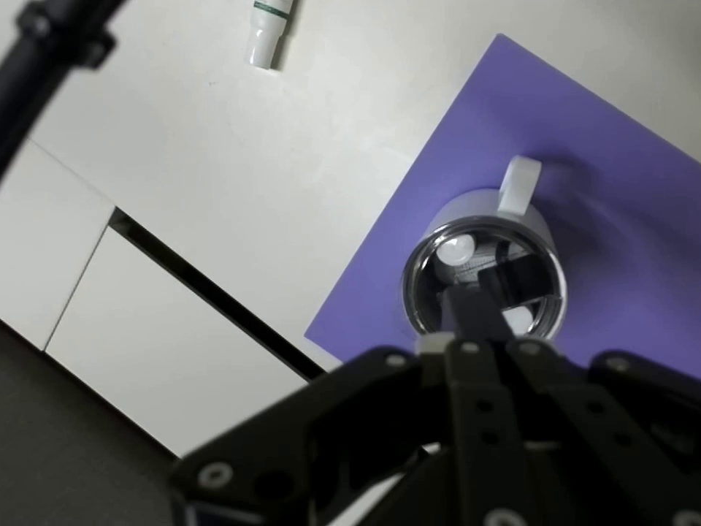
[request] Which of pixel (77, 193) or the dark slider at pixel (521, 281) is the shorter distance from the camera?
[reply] dark slider at pixel (521, 281)
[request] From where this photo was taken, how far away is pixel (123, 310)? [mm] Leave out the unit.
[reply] 471
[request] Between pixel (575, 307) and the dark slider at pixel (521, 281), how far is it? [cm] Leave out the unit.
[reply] 11
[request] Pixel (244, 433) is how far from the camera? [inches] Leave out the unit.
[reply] 4
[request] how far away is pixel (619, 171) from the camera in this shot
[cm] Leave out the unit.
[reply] 33
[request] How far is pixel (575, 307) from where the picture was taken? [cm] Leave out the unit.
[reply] 36
